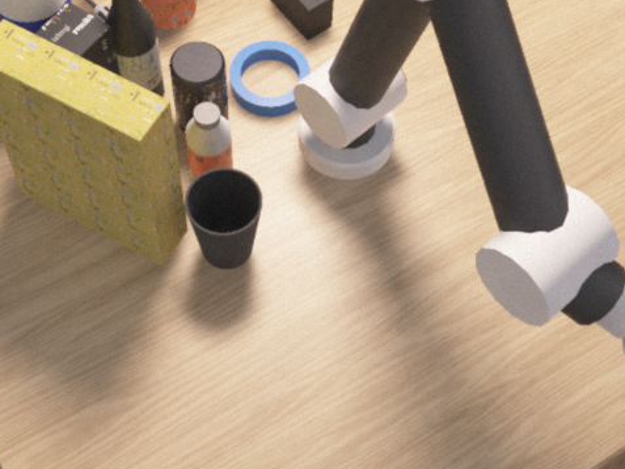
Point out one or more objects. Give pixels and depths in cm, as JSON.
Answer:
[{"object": "bottle", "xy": [134, 32], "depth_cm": 135.6}]

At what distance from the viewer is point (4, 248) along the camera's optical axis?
139.4cm

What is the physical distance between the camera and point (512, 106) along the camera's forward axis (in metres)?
1.03

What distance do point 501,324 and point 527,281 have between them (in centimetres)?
32.6

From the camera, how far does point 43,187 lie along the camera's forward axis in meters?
1.38

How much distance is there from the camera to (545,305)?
1050mm

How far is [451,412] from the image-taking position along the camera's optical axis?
1315 millimetres

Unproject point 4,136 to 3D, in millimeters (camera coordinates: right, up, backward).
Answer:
(-342, 109, -1311)

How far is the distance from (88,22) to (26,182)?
20.6 centimetres

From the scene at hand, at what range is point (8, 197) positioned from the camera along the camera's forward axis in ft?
4.68

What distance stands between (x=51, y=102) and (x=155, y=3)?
0.37 m

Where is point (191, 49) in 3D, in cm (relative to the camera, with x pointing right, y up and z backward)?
(-14.3, 22.0, -138.7)

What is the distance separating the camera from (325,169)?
1.44 meters

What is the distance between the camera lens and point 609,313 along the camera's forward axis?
109.9 centimetres
